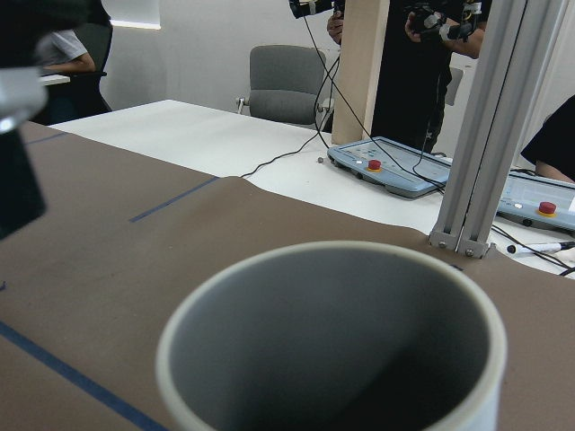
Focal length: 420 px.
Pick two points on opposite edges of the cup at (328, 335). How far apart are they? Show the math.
Physical size ≈ 7.3 cm
Endpoints: (162, 335), (504, 335)
Apparent size = 504 − 162 = 342 px
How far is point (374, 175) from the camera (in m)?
0.961
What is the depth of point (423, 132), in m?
1.440
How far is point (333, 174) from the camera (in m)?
1.026
